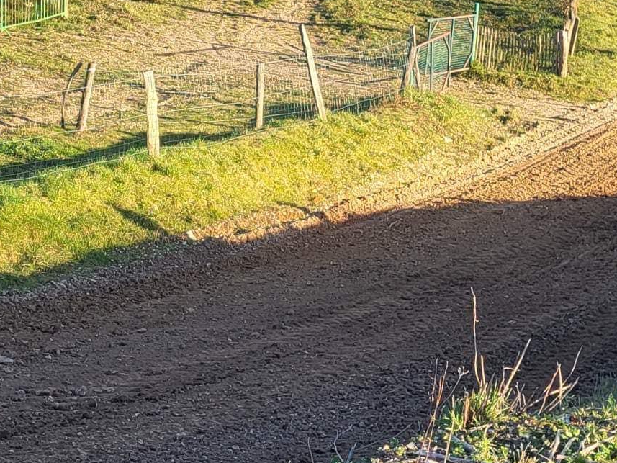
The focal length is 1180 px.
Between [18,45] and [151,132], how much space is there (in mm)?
9619

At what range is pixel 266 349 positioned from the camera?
13742 mm

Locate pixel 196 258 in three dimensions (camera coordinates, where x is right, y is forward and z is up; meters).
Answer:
(-1.54, 16.72, -0.36)

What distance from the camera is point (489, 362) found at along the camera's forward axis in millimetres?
13343

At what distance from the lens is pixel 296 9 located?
3094cm

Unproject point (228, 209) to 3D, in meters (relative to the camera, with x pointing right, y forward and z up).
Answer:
(-1.18, 17.97, 0.34)

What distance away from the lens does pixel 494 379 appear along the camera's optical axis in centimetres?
1268

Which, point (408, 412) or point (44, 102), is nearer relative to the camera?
point (408, 412)

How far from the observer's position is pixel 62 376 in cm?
1299

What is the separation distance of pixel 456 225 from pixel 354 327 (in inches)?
173

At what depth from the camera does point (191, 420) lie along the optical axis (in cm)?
1193

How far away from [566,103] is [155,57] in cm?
917

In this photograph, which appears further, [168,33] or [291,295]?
[168,33]

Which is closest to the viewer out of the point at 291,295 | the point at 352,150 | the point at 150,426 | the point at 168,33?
the point at 150,426

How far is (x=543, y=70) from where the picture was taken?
25.9 meters

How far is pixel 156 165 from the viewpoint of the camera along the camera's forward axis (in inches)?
714

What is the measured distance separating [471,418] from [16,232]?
906 centimetres

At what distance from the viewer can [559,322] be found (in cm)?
1453

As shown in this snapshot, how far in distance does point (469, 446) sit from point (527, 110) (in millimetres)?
16913

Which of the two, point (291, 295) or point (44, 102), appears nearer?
point (291, 295)

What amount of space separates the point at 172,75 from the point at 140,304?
36.3 feet

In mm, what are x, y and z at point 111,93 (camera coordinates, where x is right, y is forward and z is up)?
(-3842, 23795, 2744)

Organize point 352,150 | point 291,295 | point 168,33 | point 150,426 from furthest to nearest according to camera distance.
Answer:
point 168,33
point 352,150
point 291,295
point 150,426
